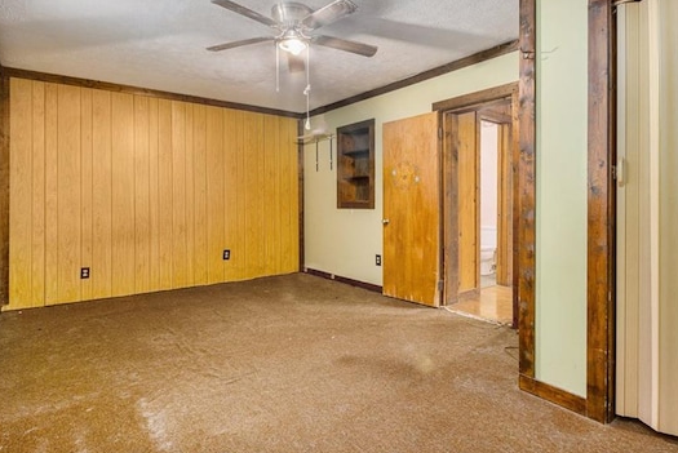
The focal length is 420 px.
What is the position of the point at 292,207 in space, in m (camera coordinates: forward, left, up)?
(5.58, 0.61, 0.26)

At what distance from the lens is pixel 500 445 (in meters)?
1.65

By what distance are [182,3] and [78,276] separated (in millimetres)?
2935

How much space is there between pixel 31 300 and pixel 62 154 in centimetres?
138

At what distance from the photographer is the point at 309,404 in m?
2.02

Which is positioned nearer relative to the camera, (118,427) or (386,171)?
(118,427)

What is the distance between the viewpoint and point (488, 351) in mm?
2677

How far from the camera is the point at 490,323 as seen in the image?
10.8ft

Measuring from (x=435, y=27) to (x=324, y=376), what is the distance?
2431 mm

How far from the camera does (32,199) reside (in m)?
3.94

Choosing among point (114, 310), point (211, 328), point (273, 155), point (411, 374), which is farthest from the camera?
point (273, 155)

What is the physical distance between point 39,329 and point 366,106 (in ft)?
11.8

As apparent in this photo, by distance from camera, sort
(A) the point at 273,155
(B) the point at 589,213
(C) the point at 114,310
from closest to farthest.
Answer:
(B) the point at 589,213 → (C) the point at 114,310 → (A) the point at 273,155

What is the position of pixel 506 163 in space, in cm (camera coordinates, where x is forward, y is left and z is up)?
(479, -197, 74)

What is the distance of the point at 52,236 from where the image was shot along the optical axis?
4.03 metres

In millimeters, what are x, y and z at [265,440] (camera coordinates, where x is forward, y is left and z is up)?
(1724, 298, -875)

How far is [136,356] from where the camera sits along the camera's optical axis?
2687 mm

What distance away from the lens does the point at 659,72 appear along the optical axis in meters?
1.63

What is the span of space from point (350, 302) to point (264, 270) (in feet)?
5.67

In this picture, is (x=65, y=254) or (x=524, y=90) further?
(x=65, y=254)

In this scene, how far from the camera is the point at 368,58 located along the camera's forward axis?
3.47 m

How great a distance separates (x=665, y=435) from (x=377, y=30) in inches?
110
